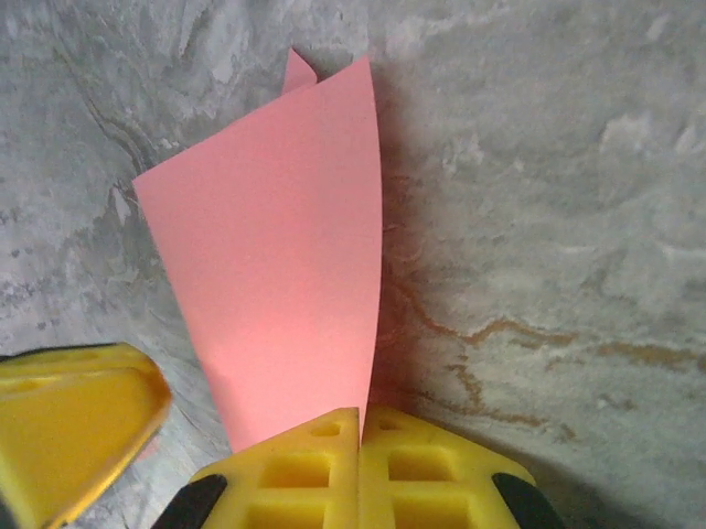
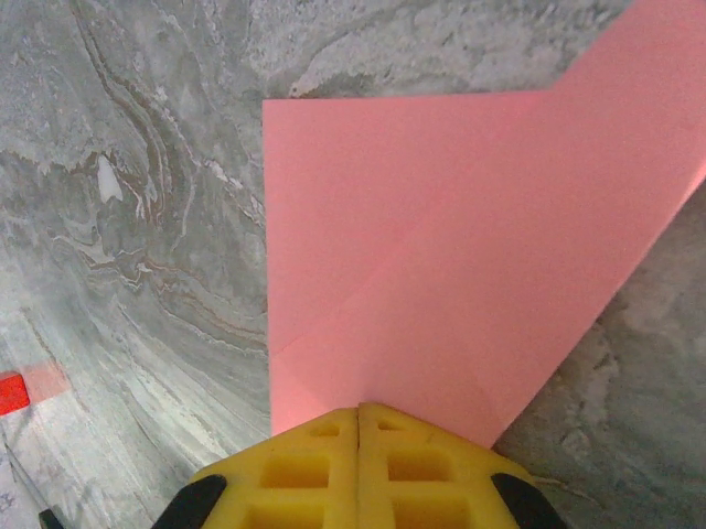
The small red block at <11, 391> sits 37.6 cm from the camera.
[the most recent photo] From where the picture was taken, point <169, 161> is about 12.9 cm away.
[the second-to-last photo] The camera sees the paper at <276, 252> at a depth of 10.8 cm.
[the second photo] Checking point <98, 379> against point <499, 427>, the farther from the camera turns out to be point <98, 379>.
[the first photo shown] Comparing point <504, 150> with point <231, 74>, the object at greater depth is point <231, 74>.
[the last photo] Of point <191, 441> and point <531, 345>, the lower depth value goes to point <531, 345>.
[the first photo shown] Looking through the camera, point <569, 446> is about 6.7 cm away.
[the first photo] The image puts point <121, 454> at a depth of 11.5 cm.
